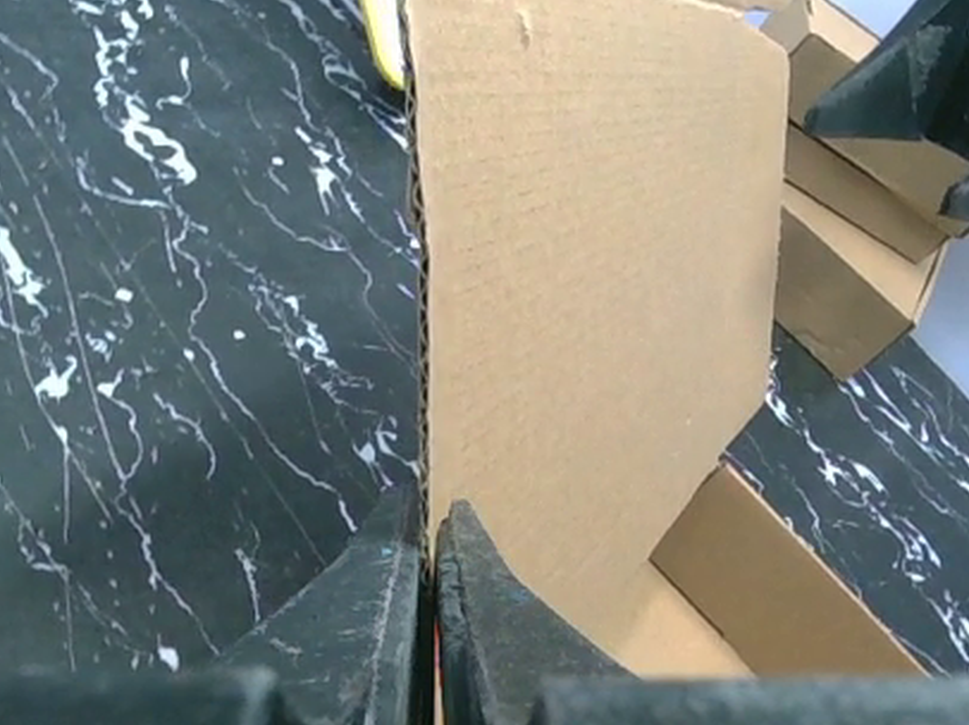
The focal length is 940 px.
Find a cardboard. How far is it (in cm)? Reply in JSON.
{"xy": [848, 294], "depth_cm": 61.8}
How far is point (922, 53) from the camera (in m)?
0.371
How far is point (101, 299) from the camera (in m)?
0.370
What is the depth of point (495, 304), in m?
0.156
